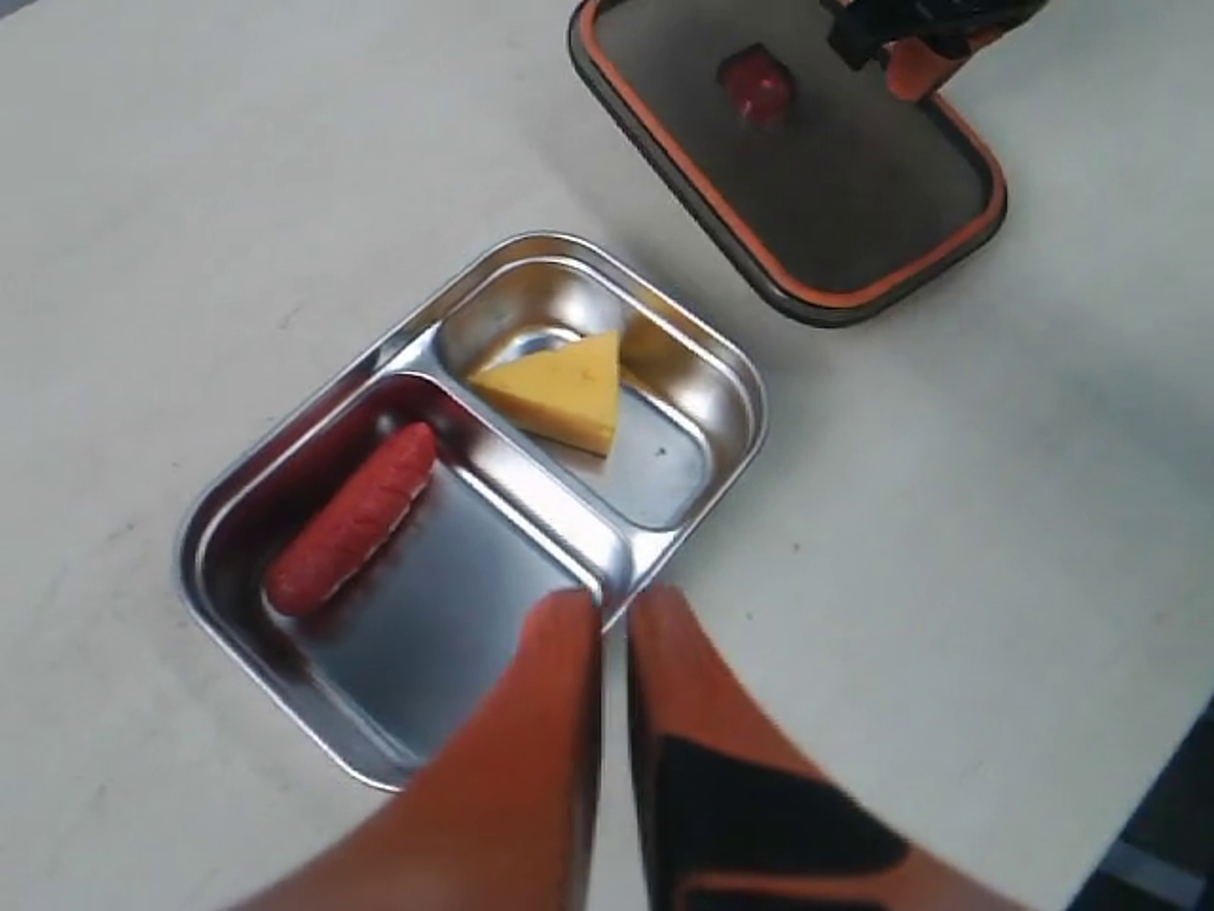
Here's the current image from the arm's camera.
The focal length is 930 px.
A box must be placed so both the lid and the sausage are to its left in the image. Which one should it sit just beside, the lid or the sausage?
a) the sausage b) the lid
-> b
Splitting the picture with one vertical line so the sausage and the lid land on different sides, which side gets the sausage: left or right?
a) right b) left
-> b
